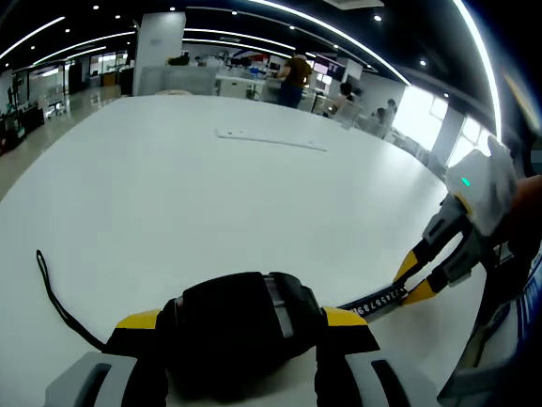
### distance from camera to the case at (239, 329), in cm? Answer in JSON.
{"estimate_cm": 5.8}

### Does the point at (413, 207) appear deeper in the image than the point at (298, 230)? Answer in JSON.
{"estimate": true}

### how far is it the point at (298, 230) to the case at (239, 329)
I need it in cm. Answer in JSON.
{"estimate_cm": 18.7}

### If I'm looking through this camera, how far away is the point at (305, 272), in cm? Answer in JSON.
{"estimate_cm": 19.3}

